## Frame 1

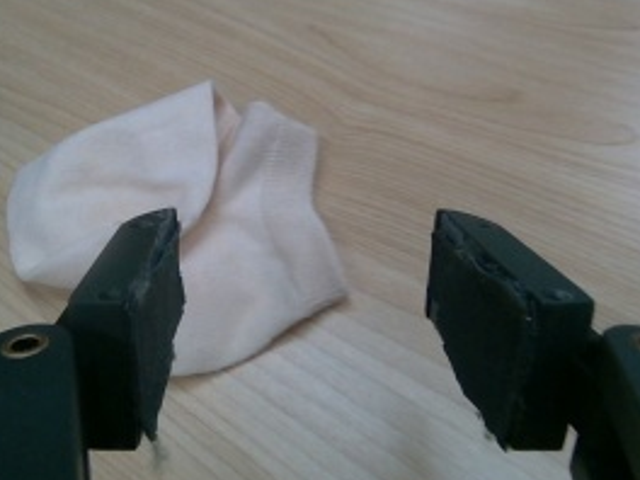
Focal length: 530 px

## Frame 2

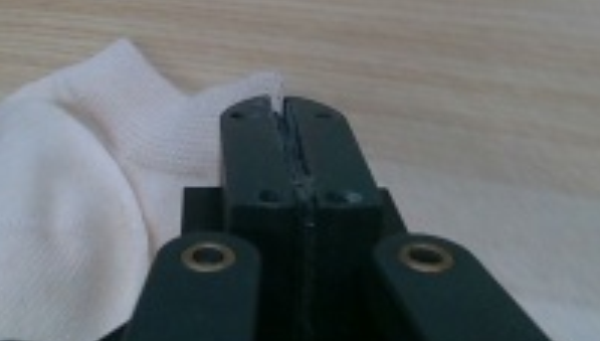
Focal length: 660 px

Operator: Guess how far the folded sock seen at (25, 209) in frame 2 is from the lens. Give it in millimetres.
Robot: Approximately 112 millimetres.
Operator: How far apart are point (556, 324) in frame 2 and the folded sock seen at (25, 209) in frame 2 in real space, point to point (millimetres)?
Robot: That's roughly 91 millimetres.
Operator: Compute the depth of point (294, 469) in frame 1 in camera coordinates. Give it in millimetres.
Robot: Its depth is about 137 millimetres.
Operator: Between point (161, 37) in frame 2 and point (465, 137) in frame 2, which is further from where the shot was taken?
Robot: That would be point (161, 37) in frame 2.
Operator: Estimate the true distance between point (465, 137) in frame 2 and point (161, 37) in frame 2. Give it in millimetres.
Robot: The distance is about 75 millimetres.
